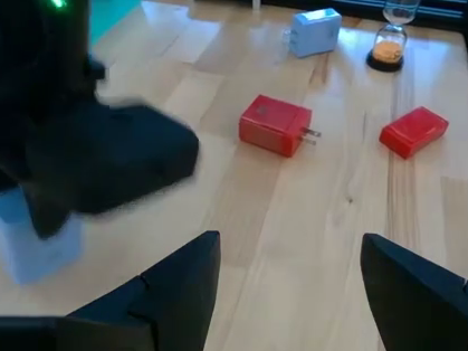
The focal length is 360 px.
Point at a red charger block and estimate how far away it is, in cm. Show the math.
Location: (276, 121)
Endpoints: (243, 113), (303, 135)
Apparent span = sqrt((303 - 243)^2 + (135 - 113)^2) = 64 px
Physical span: about 5.9 cm
Depth = focal length * physical span / apparent span = 360 * 5.9 / 64 = 33.2 cm
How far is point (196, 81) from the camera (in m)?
0.41
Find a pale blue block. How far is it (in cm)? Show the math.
Location: (317, 24)
Endpoints: (291, 36), (339, 28)
Apparent span = sqrt((339 - 291)^2 + (36 - 28)^2) = 49 px
Physical span: about 6.1 cm
Depth = focal length * physical span / apparent span = 360 * 6.1 / 49 = 44.8 cm
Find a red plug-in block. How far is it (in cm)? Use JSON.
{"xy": [420, 126], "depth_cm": 34.6}
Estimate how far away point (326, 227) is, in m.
0.29
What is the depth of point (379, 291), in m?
0.09
